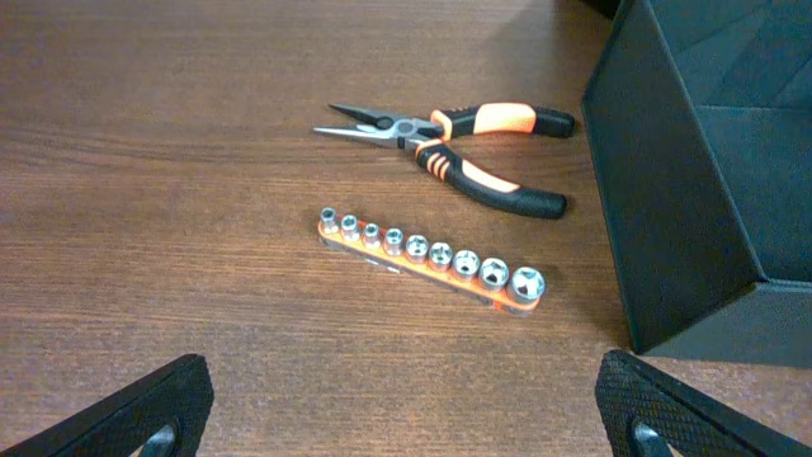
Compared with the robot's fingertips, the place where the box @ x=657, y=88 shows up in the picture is higher.
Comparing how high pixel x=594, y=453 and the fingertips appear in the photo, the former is lower.
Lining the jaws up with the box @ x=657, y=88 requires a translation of 12 centimetres to the right and 5 centimetres up.
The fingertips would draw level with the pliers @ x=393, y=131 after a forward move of 19 centimetres.
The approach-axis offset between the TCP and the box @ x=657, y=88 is 13 centimetres.
